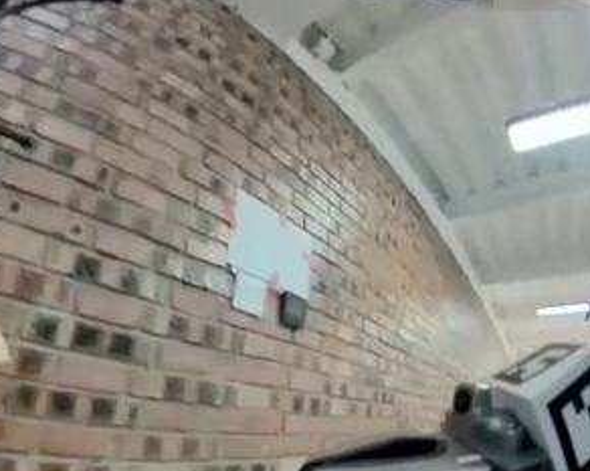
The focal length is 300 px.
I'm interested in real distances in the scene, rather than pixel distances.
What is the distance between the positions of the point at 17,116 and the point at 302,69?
112.1 cm

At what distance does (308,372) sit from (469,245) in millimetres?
3017

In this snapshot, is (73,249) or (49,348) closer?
(49,348)

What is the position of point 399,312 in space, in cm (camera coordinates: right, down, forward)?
(49.5, 33.8, 139.2)

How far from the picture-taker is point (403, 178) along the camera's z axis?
6.300 feet

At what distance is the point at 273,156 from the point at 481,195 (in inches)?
89.76

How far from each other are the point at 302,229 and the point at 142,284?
54.6 cm

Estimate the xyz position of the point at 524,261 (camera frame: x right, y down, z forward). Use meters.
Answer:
(2.626, 0.135, 3.226)

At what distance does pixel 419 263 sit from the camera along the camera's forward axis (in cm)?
177.9

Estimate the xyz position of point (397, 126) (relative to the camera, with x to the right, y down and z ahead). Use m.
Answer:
(0.692, -0.762, 2.164)

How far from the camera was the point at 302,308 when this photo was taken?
84.5 cm

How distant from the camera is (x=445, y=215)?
2.709 m

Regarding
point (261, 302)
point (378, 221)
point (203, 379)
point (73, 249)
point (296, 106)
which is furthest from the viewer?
point (378, 221)

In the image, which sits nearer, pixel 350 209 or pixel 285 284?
pixel 285 284

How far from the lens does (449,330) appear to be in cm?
208.2

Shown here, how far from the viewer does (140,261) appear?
0.544 m

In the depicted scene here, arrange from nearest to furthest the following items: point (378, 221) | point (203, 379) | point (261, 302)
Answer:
1. point (203, 379)
2. point (261, 302)
3. point (378, 221)

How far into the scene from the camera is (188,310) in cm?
58.7

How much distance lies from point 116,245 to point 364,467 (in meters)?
0.547

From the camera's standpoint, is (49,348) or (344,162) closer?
(49,348)

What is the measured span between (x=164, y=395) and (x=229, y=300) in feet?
0.855

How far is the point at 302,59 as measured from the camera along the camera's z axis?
4.474 ft

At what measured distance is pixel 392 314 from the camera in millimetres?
1338
